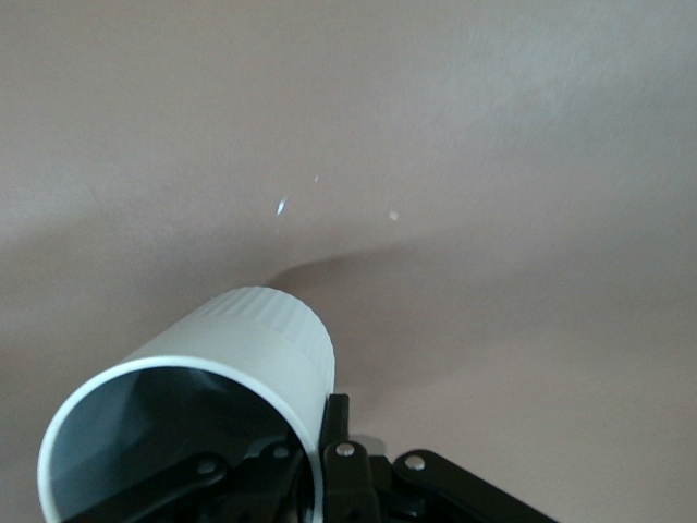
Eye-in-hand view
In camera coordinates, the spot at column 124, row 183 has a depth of two hundred thirty-eight millimetres.
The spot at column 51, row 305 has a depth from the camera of two hundred fifty-five millimetres.
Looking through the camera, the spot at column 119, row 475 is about one hundred forty-two millimetres away.
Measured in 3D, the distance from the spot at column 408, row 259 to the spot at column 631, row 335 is one hundred thirty-six millimetres.
